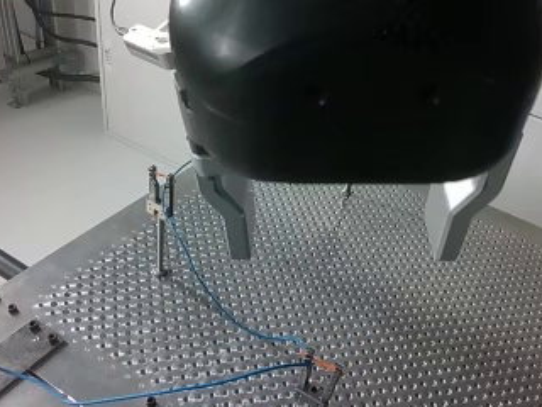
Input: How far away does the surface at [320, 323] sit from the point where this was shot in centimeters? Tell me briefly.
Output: Somewhere near 67.5cm.
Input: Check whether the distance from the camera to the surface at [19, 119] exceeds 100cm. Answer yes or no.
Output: yes
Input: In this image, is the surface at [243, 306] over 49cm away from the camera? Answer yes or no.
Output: yes
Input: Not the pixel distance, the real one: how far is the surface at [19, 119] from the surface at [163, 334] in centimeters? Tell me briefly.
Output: Best guess: 187.1cm.
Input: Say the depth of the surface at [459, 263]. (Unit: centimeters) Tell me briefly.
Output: Maybe 80.9cm.
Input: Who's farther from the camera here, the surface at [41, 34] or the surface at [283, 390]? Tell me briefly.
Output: The surface at [41, 34], I'd say.
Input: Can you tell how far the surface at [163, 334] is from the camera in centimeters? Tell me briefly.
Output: That's 63.1cm.
